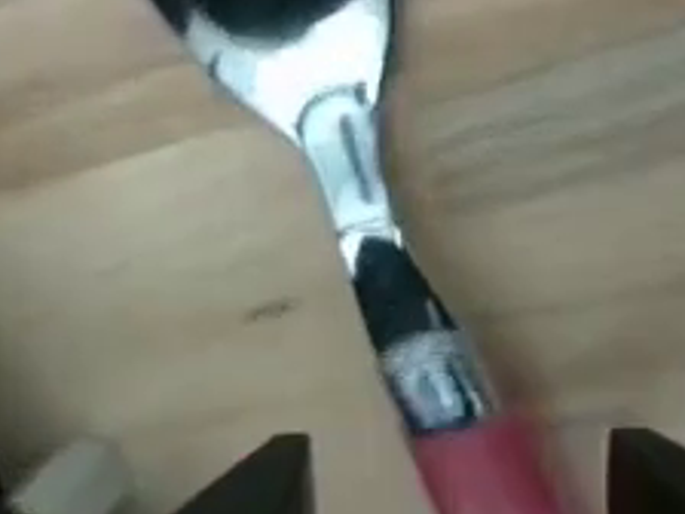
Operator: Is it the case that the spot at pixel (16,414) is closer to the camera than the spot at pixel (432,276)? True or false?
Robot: False.
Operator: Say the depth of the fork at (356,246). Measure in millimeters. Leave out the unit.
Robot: 113
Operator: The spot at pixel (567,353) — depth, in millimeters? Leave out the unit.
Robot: 116
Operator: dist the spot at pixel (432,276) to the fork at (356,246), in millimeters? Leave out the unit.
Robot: 11
